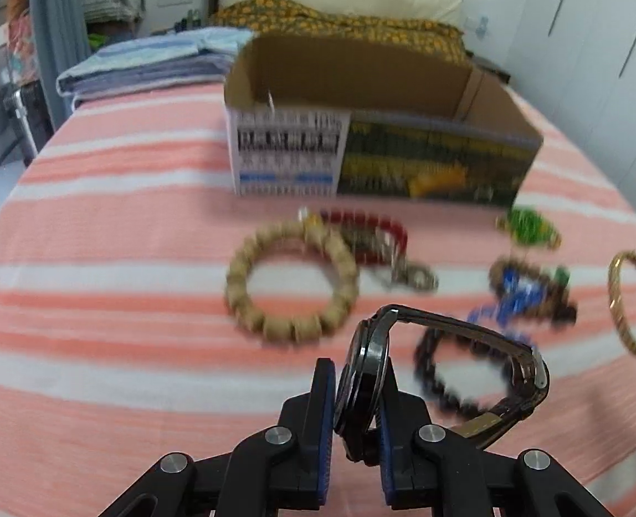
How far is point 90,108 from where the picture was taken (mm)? 403
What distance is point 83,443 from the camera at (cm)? 13.9
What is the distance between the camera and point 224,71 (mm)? 450
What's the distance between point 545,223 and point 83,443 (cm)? 43.1
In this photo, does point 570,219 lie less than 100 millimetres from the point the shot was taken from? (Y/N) N
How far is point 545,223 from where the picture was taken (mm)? 301
